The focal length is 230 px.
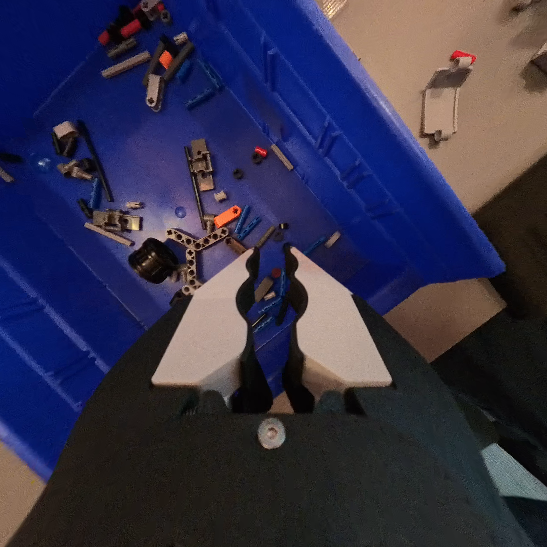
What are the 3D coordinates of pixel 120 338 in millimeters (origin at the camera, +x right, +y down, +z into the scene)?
(-116, 49, 174)

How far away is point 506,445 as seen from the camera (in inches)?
21.31

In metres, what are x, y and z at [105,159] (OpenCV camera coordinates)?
(-0.133, -0.090, 0.183)

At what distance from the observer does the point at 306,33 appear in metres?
0.08

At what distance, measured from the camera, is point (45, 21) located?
14.6 cm

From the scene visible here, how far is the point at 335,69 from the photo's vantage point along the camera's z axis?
8.6 centimetres

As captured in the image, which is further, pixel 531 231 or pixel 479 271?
pixel 531 231

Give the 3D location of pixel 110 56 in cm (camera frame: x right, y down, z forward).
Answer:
(-12.1, -16.1, 17.0)

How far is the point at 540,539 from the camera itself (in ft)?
0.65

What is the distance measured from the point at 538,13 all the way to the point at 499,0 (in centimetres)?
2.9

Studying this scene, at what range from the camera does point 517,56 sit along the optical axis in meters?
0.17

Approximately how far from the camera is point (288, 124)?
5.50 inches

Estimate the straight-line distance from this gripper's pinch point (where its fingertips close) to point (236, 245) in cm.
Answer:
4.4

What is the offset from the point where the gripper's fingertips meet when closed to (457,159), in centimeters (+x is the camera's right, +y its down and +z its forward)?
(14.2, -7.3, 2.5)

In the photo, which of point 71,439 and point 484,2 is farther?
point 484,2

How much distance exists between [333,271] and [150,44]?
0.22 m

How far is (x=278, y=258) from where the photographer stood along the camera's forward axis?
0.19 metres

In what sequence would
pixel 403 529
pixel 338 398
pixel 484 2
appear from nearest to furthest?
pixel 403 529, pixel 338 398, pixel 484 2

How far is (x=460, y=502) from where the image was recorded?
4.0 cm

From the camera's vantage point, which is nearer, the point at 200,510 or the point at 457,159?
the point at 200,510

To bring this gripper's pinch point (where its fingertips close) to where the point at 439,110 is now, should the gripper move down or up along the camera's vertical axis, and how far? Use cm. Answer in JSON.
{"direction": "up", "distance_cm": 10.6}

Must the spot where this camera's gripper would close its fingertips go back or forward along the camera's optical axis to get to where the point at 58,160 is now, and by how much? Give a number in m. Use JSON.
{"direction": "forward", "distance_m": 0.032}

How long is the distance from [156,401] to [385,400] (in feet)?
0.19

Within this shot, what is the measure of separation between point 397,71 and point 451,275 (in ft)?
0.53

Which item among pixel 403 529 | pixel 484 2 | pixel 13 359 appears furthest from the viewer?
pixel 484 2

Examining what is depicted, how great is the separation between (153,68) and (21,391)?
8.67 inches

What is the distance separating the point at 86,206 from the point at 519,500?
1.643 feet
